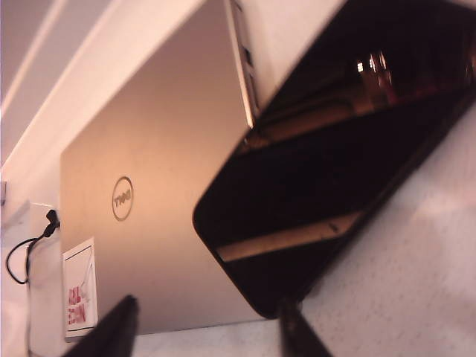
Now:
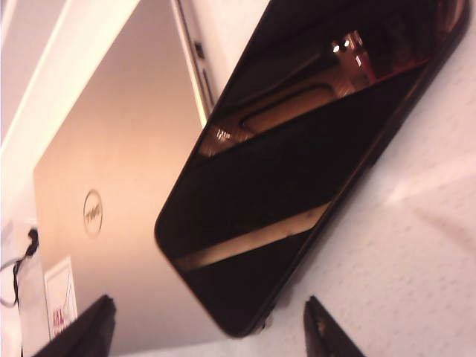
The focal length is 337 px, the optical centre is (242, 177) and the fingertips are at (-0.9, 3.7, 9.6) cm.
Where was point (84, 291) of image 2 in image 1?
[106, 272]
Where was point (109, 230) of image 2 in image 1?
[139, 215]
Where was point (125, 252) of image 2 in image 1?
[154, 237]
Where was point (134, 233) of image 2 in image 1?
[165, 220]
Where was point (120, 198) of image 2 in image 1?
[153, 186]
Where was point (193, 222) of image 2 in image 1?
[233, 211]
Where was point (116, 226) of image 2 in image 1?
[146, 212]
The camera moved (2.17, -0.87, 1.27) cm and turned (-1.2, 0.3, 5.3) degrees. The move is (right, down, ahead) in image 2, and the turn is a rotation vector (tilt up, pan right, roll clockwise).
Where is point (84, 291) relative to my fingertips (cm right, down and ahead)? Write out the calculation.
Same point in image 1: (106, 272)
Lens distortion: small
With the camera's turn undone = (106, 272) rotated by (1.2, -0.3, -5.3) degrees = (114, 277)
Shift in x = 114 - 84 = 30 px
Pixels from centre = 114 - 242 = -128 px
Depth = (focal length * move right - pixels from centre * move ahead) / shift = (337 * 2.17 - (-128) * 1.27) / 30 = (731.29 - (-162.56)) / 30 = 893.85 / 30 = 29.8 cm
Right of the camera ≈ -13.8 cm
Down from the camera ≈ 10.0 cm
From the fingertips = (right, down, depth) - fingertips = (-13.8, 10.0, 29.8) - (-0.9, 3.7, 9.6) = (-12.9, 6.3, 20.2) cm
Between the fingers? no
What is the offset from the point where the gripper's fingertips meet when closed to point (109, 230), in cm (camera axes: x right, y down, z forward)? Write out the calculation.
Same point in image 1: (139, 215)
Lens distortion: small
With the camera's turn undone = (139, 215) rotated by (1.2, -0.3, -5.3) degrees = (141, 217)
Shift in x = 141 - 109 = 32 px
Pixels from centre = 141 - 242 = -101 px
Depth = (focal length * move right - pixels from centre * move ahead) / shift = (337 * 2.17 - (-101) * 1.27) / 32 = (731.29 - (-128.27)) / 32 = 859.56 / 32 = 26.9 cm
Right of the camera = (x - centre x) * depth / focal length = (109 - 242) * 26.9 / 337 = -10.6 cm
Down from the camera = (y - centre y) * depth / focal length = (230 - 177) * 26.9 / 337 = 4.2 cm
From the fingertips = (right, down, depth) - fingertips = (-10.6, 4.2, 26.9) - (-0.9, 3.7, 9.6) = (-9.7, 0.5, 17.3) cm
Between the fingers? no
